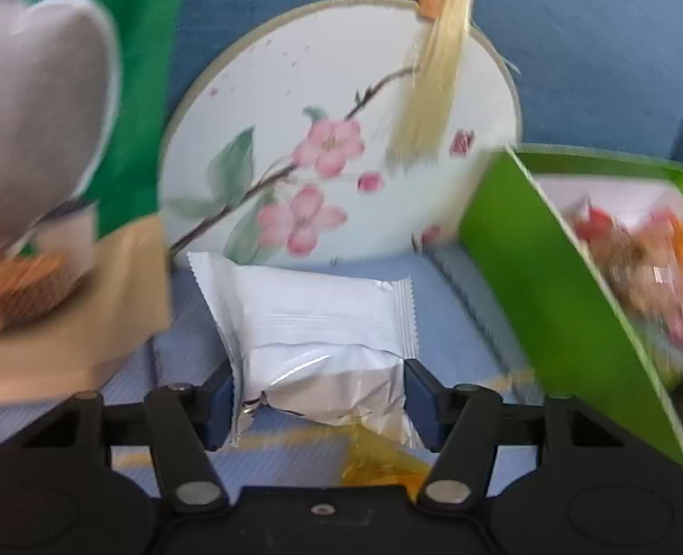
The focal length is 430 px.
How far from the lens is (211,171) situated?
0.170 m

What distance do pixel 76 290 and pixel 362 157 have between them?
0.447 feet

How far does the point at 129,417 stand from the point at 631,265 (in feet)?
0.756

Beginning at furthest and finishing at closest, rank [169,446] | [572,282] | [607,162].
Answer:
1. [607,162]
2. [572,282]
3. [169,446]

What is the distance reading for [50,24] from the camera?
7.6cm

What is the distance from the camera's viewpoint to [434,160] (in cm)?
20.9

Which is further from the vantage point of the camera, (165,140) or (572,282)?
(572,282)

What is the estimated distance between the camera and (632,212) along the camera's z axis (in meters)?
0.333

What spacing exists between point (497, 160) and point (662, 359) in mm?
137

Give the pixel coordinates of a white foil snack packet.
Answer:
[311,334]

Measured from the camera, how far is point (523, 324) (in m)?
0.212

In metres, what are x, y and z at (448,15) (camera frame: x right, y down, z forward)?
(0.045, -0.107, 0.147)

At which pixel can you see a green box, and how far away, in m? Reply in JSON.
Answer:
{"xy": [567, 312], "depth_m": 0.181}

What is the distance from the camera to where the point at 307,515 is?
57 mm

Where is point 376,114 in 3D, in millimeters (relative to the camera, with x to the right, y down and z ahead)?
(16, -73, 180)

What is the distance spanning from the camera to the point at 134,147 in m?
0.123

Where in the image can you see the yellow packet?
(379, 459)

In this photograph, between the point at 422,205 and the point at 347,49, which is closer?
the point at 347,49

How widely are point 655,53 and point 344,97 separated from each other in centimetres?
27.9

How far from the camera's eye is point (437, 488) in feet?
0.208

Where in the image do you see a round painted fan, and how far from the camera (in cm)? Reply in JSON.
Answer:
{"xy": [340, 107], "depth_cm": 17.1}
